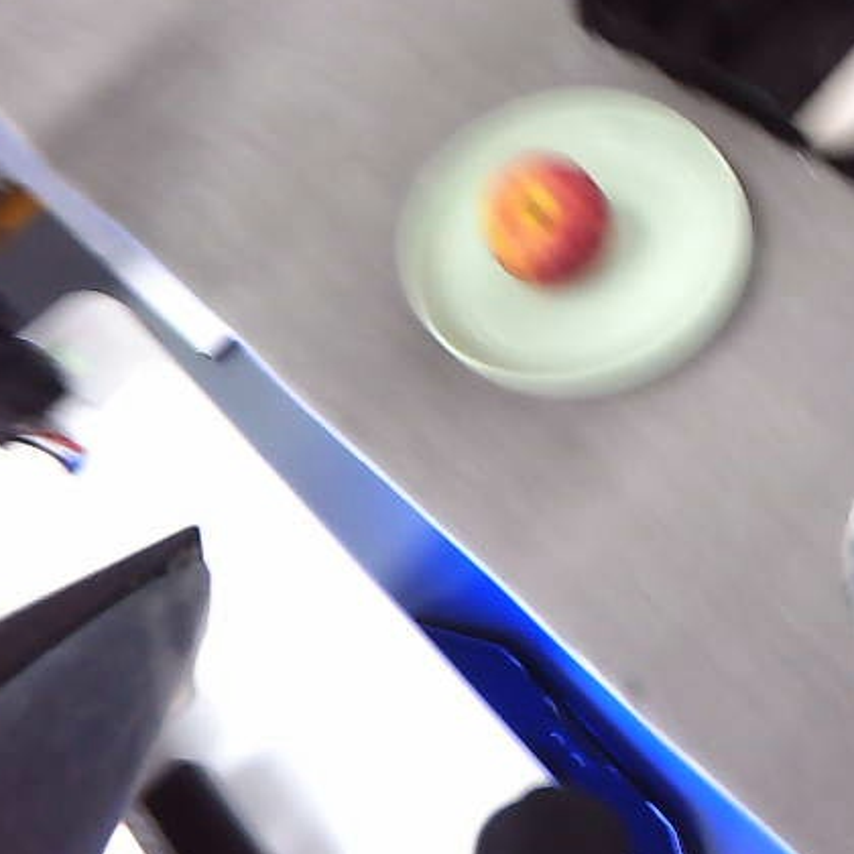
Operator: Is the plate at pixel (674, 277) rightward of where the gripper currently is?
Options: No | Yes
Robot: Yes
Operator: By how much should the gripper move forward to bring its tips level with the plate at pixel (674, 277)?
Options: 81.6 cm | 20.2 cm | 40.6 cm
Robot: 40.6 cm
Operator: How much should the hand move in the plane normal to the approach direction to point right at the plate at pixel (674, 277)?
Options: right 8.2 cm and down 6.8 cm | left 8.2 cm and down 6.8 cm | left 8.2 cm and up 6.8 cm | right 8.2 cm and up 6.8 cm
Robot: right 8.2 cm and down 6.8 cm
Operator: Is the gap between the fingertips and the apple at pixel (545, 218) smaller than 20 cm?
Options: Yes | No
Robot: No
